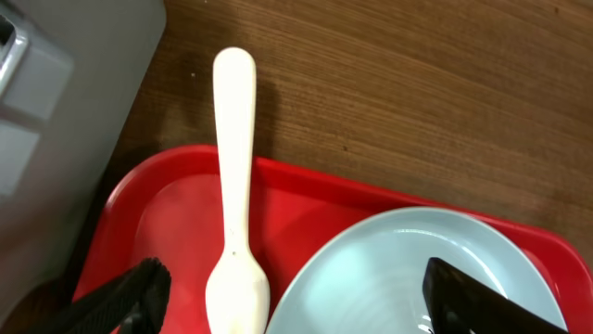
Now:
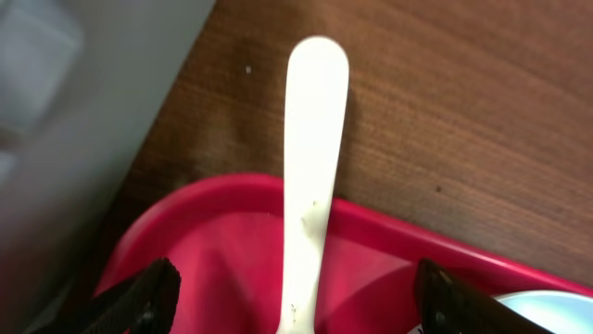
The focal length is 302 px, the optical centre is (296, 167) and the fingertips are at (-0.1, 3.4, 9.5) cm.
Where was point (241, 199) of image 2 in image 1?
[192, 165]
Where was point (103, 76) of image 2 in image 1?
[88, 88]
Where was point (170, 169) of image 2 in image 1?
[142, 150]
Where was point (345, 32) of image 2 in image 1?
[263, 40]
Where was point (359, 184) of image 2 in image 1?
[284, 149]
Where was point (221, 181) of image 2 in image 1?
[175, 151]
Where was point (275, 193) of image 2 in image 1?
[215, 157]
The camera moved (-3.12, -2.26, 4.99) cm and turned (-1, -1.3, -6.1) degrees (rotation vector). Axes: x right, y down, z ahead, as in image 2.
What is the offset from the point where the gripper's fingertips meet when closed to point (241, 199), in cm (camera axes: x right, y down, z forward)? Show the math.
In image 1: (192, 165)
Lens distortion: small
Without the rotation = (192, 165) rotated by (1, 1.3, 6.1) degrees = (201, 149)
Shift in y = 149 - 199 = -50 px
Pixels from centre = 149 - 167 = -18 px
Depth = (focal length × move down - pixels from centre × move ahead) / shift = (302 × (-2.26) - (-18) × 4.99) / (-50) = (-682.52 - (-89.82)) / (-50) = -592.7 / (-50) = 11.9 cm
Right of the camera = (x - centre x) × depth / focal length = (241 - 296) × 11.9 / 302 = -2.2 cm
Down from the camera = (y - centre y) × depth / focal length = (199 - 167) × 11.9 / 302 = 1.3 cm
From the fingertips = (right, down, depth) - fingertips = (-2.2, 1.3, 11.9) - (-0.1, 3.4, 9.5) = (-2.1, -2.1, 2.4) cm
Between the fingers? no
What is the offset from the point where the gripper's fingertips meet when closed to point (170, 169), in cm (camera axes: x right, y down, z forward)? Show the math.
In image 1: (142, 150)
Lens distortion: small
Without the rotation = (142, 150) rotated by (1, 1.3, 6.1) degrees = (153, 129)
Shift in y = 129 - 169 = -40 px
Pixels from centre = 129 - 167 = -38 px
Depth = (focal length × move down - pixels from centre × move ahead) / shift = (302 × (-2.26) - (-38) × 4.99) / (-40) = (-682.52 - (-189.62)) / (-40) = -492.9 / (-40) = 12.3 cm
Right of the camera = (x - centre x) × depth / focal length = (170 - 296) × 12.3 / 302 = -5.1 cm
Down from the camera = (y - centre y) × depth / focal length = (169 - 167) × 12.3 / 302 = 0.1 cm
From the fingertips = (right, down, depth) - fingertips = (-5.1, 0.1, 12.3) - (-0.1, 3.4, 9.5) = (-5.0, -3.3, 2.8) cm
Between the fingers? no
